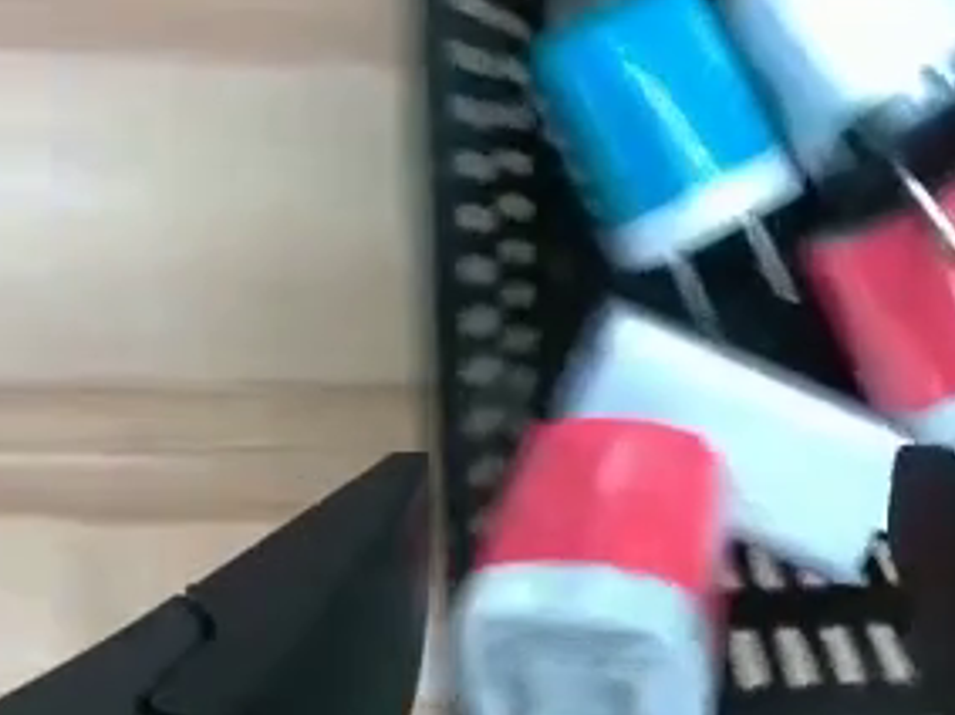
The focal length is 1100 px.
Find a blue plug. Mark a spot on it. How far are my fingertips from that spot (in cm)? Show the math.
Where the fingertips would meet: at (688, 515), depth ≈ 10.9 cm
Blue plug: at (659, 109), depth ≈ 15.4 cm
Ahead = object depth − fingertip depth = 15.4 − 10.9 = 4.5 cm
Right of the fingertips ≈ 0.0 cm
Down from the fingertips ≈ -4.9 cm
Total distance = √(ahead² + right² + down²) = √(4.5² + 0.0² + (-4.9)²) = 6.7 cm
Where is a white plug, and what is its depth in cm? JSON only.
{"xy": [865, 11], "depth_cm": 14.8}
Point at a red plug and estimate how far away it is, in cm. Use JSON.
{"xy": [946, 315], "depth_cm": 16.1}
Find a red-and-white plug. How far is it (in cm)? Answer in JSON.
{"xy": [609, 564], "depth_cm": 12.1}
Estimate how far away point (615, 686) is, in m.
0.120
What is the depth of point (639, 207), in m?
0.157
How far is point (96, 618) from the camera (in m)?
0.198
